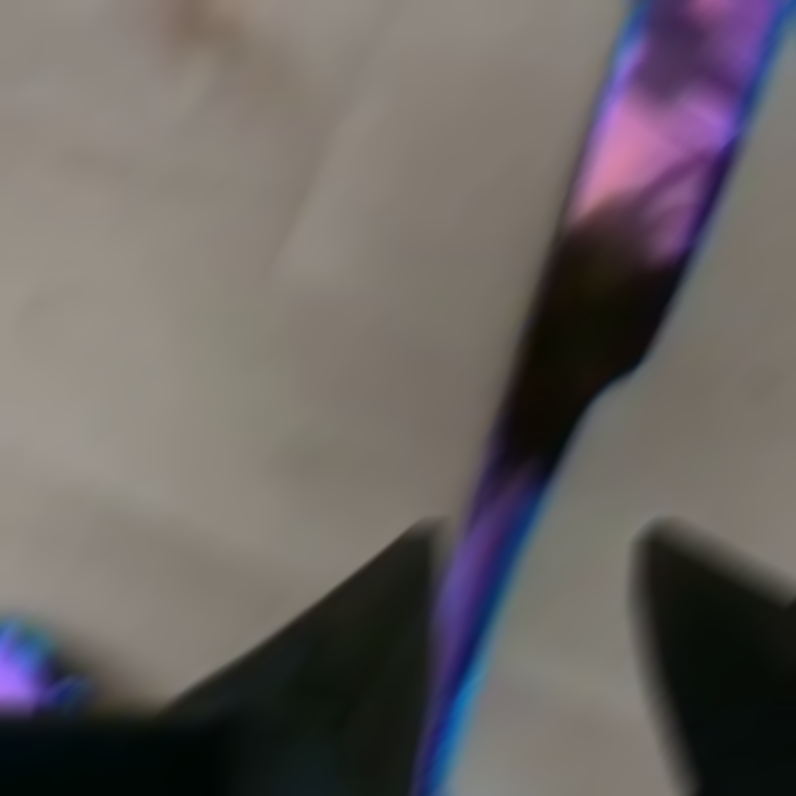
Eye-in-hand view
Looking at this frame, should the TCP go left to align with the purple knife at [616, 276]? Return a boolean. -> False
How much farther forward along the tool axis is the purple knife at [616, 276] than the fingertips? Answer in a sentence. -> The forward offset of the purple knife at [616, 276] from the gripper's fingertips along the tool axis is 1.2 centimeters.
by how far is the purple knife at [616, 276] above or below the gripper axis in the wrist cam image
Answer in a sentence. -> In the wrist camera image, the vertical offset of the purple knife at [616, 276] from the gripper's pointing line is 3.7 centimeters up.
